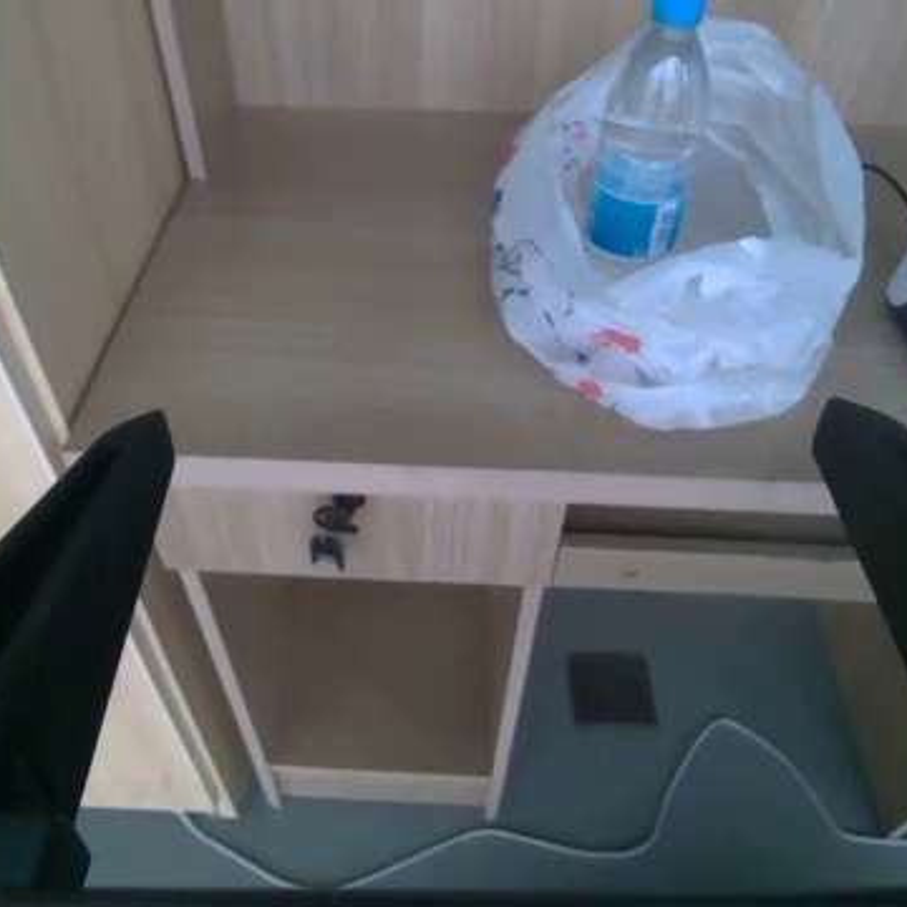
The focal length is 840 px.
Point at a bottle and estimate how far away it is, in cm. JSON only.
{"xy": [656, 109], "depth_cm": 48.4}
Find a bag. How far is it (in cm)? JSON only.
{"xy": [691, 343], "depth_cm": 47.1}
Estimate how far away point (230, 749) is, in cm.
91.7
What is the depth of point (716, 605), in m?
1.212
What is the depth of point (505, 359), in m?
0.567
